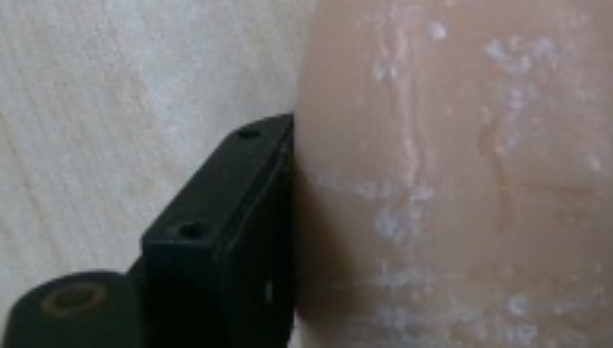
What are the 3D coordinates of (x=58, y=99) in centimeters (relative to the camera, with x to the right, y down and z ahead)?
(-3.7, -1.2, 11.4)

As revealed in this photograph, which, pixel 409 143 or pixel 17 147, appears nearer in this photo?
pixel 409 143

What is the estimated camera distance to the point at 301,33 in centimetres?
10.6

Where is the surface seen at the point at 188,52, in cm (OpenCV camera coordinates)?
(-1.8, -1.9, 10.9)

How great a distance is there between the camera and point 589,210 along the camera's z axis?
6.4 cm

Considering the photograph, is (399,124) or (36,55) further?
(36,55)

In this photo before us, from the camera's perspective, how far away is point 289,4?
10.6 centimetres

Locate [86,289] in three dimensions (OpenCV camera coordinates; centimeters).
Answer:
(-2.0, 1.1, 7.2)

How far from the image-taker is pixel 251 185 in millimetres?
76

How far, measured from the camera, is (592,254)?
0.06 m

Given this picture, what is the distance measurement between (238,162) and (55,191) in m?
0.05

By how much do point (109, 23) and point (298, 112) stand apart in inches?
1.72

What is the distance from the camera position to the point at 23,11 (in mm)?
113

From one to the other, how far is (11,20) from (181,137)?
0.03 m

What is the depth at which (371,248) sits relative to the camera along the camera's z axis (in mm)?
72

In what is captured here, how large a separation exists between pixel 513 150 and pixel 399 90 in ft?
0.04

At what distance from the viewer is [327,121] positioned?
0.08m

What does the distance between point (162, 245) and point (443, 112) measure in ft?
0.10

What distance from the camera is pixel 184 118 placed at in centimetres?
11.1

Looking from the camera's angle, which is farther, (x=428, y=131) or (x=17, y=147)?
(x=17, y=147)

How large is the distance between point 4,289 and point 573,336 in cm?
9.1
